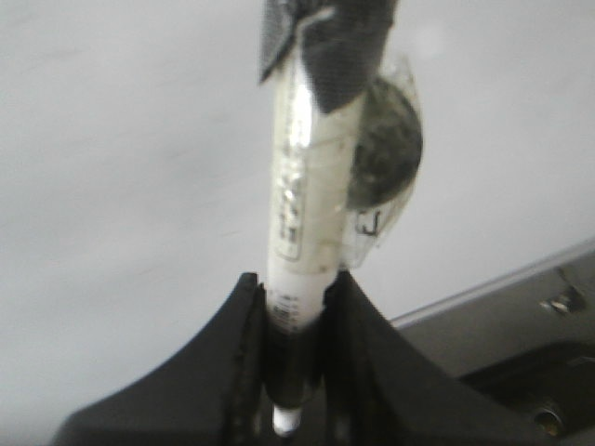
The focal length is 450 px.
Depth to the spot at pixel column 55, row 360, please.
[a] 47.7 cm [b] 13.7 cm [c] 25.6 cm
c
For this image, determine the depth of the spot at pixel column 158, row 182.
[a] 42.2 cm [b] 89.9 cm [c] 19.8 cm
c
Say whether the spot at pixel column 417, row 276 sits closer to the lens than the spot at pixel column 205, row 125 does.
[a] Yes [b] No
b
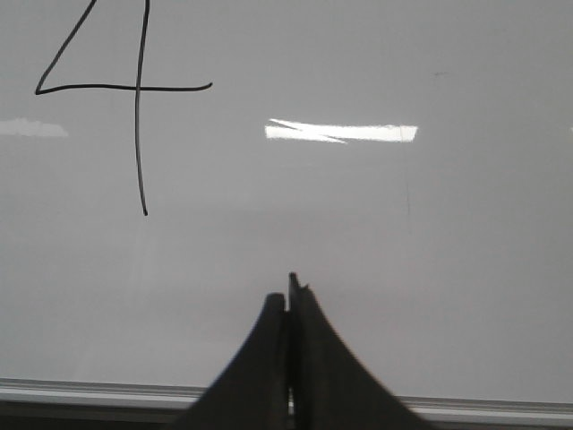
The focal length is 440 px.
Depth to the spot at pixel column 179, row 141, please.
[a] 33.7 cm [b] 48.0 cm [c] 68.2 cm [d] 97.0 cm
a
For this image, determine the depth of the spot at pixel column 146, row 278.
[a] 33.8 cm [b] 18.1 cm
a
